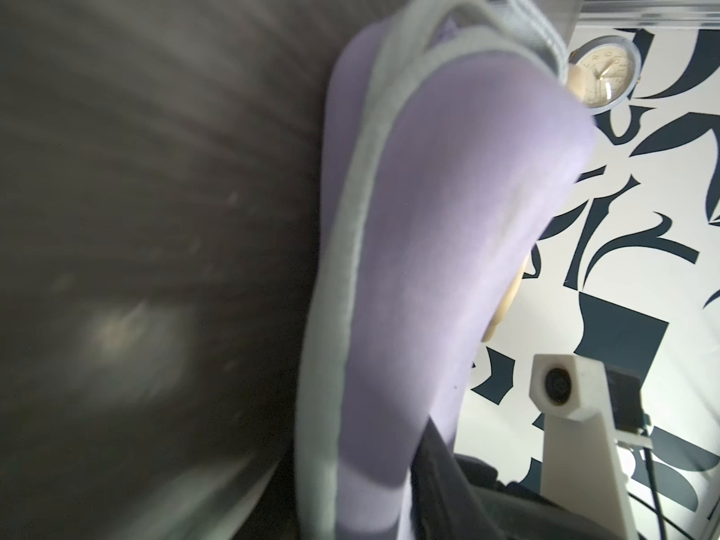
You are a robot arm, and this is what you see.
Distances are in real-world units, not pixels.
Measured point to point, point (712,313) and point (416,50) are seventy-three centimetres apart.
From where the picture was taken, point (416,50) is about five centimetres away.
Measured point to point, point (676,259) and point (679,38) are thirty-six centimetres apart.
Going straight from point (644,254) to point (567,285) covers thirteen centimetres.
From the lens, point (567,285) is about fifty-nine centimetres away.
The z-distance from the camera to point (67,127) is three centimetres.
